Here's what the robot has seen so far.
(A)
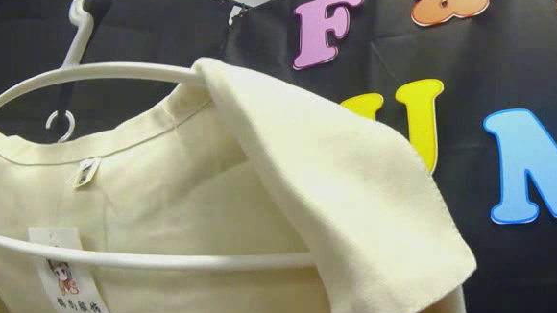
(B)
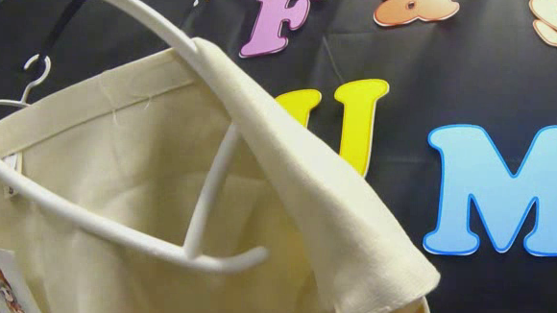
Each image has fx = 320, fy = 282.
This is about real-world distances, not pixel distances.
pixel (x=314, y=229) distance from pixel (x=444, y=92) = 60.4 cm.
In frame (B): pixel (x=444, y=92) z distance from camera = 56.9 cm.
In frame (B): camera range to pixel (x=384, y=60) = 66.3 cm.
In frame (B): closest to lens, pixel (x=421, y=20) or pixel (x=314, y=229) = Pixel (x=314, y=229).
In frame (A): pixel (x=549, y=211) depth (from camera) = 44.1 cm.
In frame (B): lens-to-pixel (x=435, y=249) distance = 48.9 cm.
